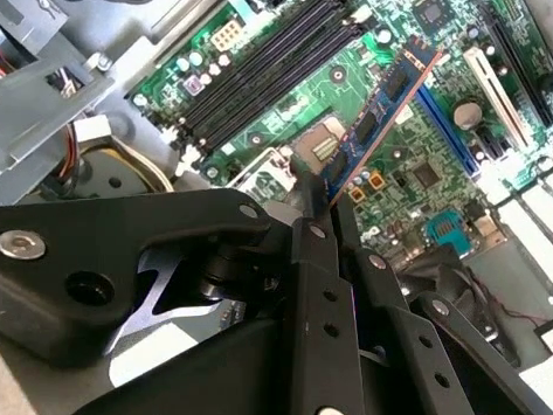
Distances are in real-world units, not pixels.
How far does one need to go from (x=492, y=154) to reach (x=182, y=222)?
0.993 feet

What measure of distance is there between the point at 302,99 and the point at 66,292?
10.89 inches

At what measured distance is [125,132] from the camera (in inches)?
14.04

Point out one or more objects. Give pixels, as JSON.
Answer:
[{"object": "ram", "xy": [378, 130]}]

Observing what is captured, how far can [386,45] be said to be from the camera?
0.307m

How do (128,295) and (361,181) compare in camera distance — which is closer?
(128,295)

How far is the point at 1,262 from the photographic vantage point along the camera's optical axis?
7.0 cm

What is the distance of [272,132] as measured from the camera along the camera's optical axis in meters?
0.341

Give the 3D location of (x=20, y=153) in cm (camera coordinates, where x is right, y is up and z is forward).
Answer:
(-11.7, 2.5, 21.6)

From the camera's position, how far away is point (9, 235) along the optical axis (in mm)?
75

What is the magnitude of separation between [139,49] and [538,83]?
0.905 ft

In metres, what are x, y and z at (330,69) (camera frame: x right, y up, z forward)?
(0.037, 0.094, 0.317)

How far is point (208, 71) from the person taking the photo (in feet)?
1.030

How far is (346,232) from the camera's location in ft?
0.425

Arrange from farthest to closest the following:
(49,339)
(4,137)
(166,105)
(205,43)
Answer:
1. (166,105)
2. (205,43)
3. (4,137)
4. (49,339)

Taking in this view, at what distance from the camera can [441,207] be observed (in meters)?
0.368

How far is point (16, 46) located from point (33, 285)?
286 millimetres

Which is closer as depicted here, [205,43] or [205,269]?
[205,269]
